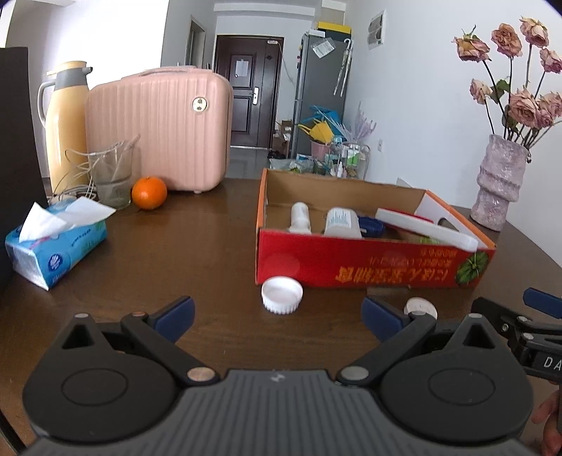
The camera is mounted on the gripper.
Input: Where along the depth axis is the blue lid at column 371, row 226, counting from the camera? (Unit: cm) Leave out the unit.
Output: 39.8
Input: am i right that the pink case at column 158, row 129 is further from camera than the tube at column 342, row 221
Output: yes
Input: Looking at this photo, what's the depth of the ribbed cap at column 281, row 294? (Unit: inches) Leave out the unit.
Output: 10.1
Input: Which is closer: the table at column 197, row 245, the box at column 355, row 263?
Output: box
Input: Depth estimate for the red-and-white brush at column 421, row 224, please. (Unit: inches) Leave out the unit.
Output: 12.7
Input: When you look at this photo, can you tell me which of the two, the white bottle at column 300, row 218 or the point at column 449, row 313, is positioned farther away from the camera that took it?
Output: white bottle at column 300, row 218
